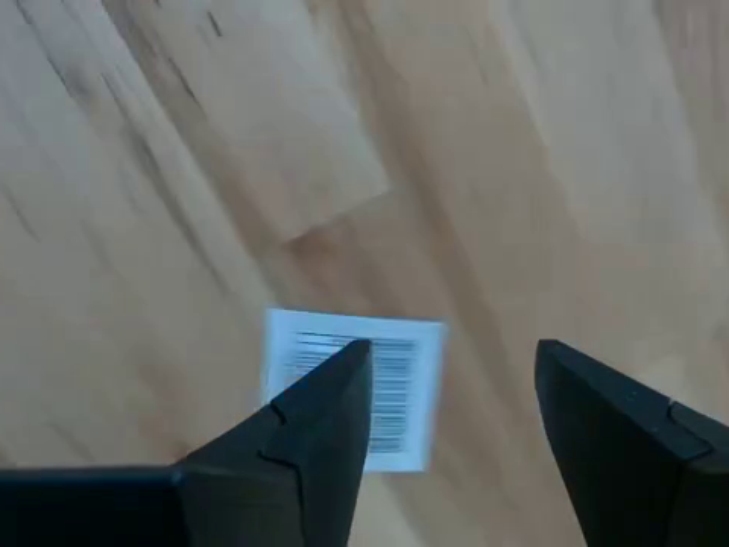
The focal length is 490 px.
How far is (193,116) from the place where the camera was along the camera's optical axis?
132 millimetres

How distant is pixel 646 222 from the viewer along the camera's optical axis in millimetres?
143

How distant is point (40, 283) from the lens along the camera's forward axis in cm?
14.0

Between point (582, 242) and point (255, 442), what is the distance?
0.383 feet

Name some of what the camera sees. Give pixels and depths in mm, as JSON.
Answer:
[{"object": "barcode", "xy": [395, 392], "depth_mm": 151}]

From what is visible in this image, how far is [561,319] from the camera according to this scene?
14.8 cm

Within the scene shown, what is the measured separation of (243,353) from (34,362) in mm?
56

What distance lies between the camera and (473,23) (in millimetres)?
129

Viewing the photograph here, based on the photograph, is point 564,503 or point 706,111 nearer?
point 706,111

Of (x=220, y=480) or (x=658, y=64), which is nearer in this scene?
(x=220, y=480)

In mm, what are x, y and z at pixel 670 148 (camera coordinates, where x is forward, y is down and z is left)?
(138, -38, -92)

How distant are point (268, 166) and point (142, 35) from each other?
43mm

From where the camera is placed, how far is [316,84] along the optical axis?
0.432 ft

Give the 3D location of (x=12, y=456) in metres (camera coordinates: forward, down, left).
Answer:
(0.150, 0.052, 0.099)

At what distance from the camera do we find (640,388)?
7.5 cm

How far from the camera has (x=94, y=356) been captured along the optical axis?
14.5 centimetres

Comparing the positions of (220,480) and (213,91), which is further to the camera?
(213,91)

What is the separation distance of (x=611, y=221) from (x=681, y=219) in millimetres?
24
